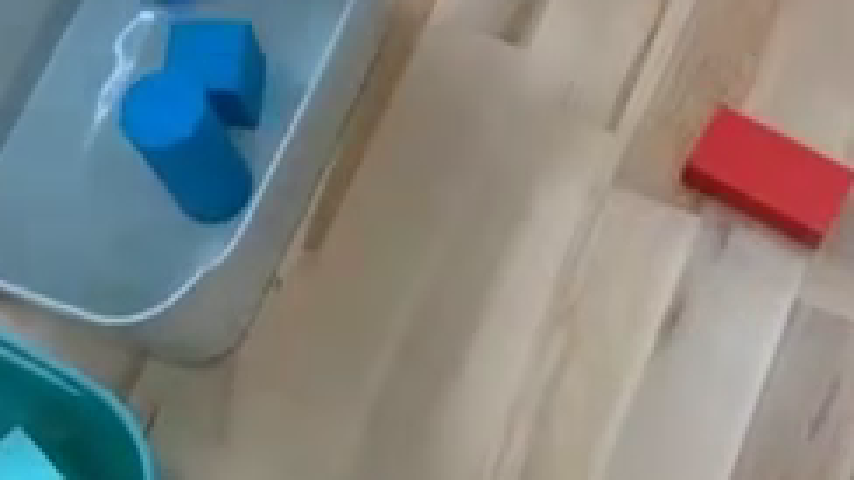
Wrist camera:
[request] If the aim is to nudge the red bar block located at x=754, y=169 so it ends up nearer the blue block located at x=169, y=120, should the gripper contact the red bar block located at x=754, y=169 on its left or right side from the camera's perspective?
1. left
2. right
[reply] 2
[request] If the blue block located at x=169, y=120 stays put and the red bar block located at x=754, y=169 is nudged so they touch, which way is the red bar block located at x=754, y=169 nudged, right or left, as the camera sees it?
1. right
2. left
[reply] 2
